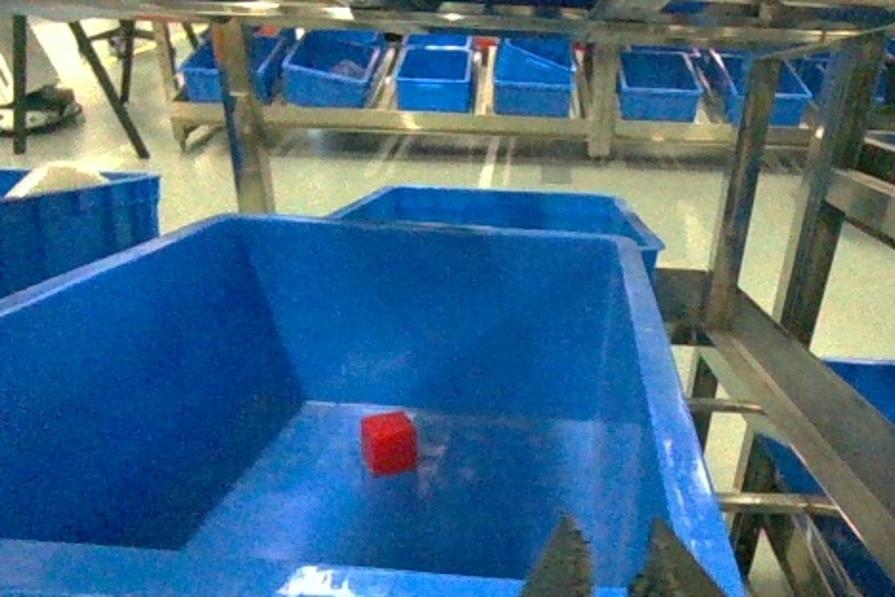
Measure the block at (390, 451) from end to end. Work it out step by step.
Actual span ≈ 4.9 cm
Opposite edges: (390, 412), (390, 475)
Apparent span = 475 − 412 = 63 px
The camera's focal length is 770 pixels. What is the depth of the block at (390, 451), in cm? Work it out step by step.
Distance from the camera = focal length × actual span ÷ apparent span = 770 × 4.9 ÷ 63 = 59.9 cm
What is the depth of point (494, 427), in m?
0.68
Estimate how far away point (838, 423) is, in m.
0.73
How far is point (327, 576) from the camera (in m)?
0.20
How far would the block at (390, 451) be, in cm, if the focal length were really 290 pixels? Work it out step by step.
Distance from the camera = focal length × actual span ÷ apparent span = 290 × 4.9 ÷ 63 = 22.6 cm
